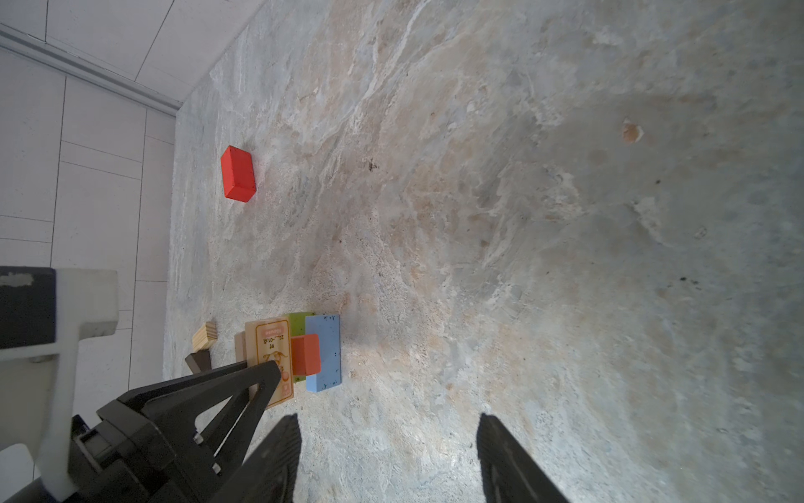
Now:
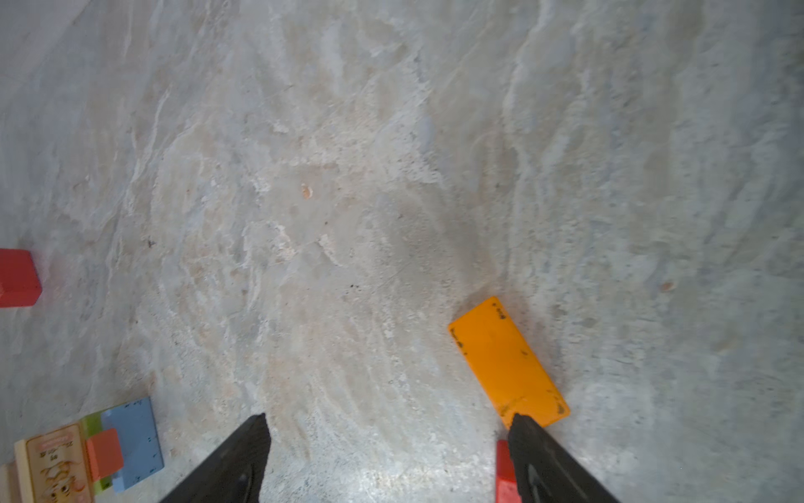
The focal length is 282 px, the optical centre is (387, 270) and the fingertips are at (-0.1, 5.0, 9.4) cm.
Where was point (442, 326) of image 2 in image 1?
out of view
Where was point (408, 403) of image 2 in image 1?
[750, 472]
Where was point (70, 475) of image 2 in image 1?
[281, 365]
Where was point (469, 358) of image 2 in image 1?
out of view
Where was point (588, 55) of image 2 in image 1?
out of view
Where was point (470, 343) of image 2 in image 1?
out of view
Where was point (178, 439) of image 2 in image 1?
[361, 366]
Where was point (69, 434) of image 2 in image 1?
[281, 328]
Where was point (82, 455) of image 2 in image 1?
[289, 350]
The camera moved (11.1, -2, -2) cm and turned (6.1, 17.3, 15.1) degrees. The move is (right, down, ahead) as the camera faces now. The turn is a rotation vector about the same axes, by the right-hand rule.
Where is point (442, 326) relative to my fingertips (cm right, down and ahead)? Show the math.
In image 1: out of view, so can't triangulate
Estimated depth ≈ 16.0 cm
Right of the camera ≈ 3.2 cm
Down from the camera ≈ 2.9 cm
From the fingertips = (right, down, depth) - fingertips = (3.2, 2.9, 16.0) - (-0.1, 5.0, 9.4) = (3.3, -2.1, 6.6) cm
Would the fingertips close on that exact spot? no
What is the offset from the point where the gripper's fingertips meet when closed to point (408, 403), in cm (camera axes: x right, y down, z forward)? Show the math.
In image 1: (750, 472)
Lens distortion: small
Corrected for the turn = (750, 472) rotated by (-6.1, -17.3, -15.1) degrees = (626, 383)
Parallax in x = 626 - 408 = 218 px
Pixels from centre = 626 - 387 = 239 px
Depth = (focal length · move right - pixels from centre · move ahead) / parallax = (282 · 11.1 - 239 · (-2)) / 218 = (3130.2 - (-478)) / 218 = 3608.2 / 218 = 16.6 cm
Right of the camera ≈ 1.2 cm
Down from the camera ≈ 7.3 cm
From the fingertips = (right, down, depth) - fingertips = (1.2, 7.3, 16.6) - (-0.1, 5.0, 9.4) = (1.3, 2.3, 7.2) cm
Would the fingertips close on that exact spot? no
